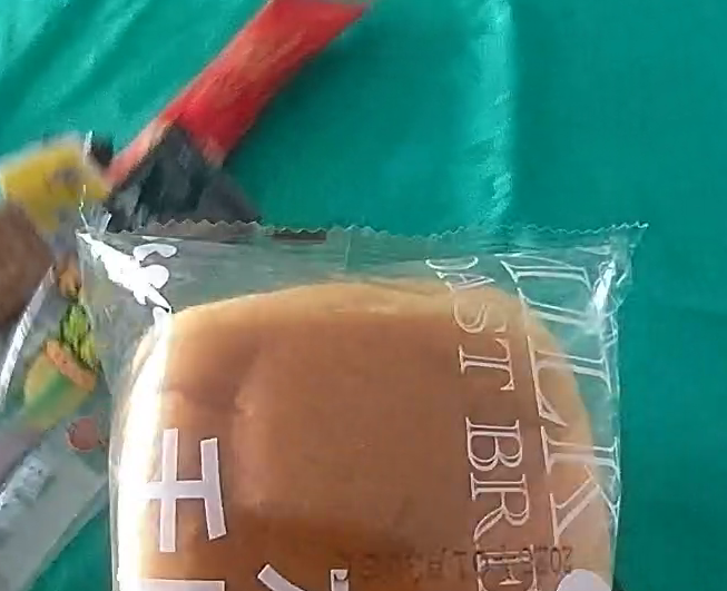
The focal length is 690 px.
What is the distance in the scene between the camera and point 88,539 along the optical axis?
16.0cm

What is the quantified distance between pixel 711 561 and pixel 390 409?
0.364ft

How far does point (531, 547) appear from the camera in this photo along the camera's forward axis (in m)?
0.083

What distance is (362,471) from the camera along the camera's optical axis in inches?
3.34

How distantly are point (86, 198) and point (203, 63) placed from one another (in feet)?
0.324

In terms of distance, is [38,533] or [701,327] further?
[701,327]

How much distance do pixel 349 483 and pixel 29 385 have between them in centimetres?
12.8

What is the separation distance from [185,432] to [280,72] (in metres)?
0.197

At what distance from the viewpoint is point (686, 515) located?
0.152m

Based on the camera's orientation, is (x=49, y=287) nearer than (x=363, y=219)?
Yes

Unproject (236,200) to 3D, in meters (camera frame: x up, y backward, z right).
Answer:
(0.030, -0.215, -0.040)

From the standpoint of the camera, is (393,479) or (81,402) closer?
(393,479)

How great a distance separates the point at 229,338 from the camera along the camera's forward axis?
0.092 m

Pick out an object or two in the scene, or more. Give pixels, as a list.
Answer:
- clear-wrapped bread bun (359, 478)

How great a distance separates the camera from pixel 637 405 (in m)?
0.172

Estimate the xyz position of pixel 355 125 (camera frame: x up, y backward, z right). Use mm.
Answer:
(63, -247, -3)

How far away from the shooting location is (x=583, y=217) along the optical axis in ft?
0.698

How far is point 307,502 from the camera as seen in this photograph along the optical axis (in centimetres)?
8.3
